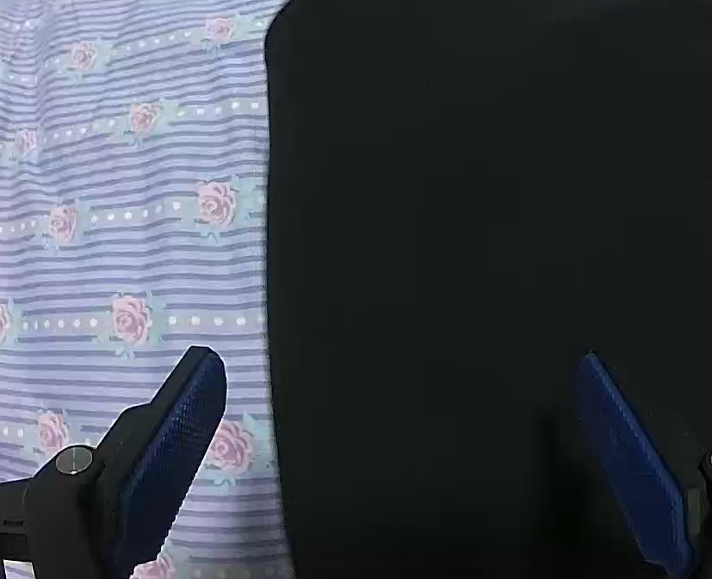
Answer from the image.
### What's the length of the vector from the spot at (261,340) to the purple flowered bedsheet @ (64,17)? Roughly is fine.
246 mm

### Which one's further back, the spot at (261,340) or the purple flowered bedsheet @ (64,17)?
the purple flowered bedsheet @ (64,17)

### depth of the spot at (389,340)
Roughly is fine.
181 mm

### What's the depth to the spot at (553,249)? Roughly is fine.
183 mm

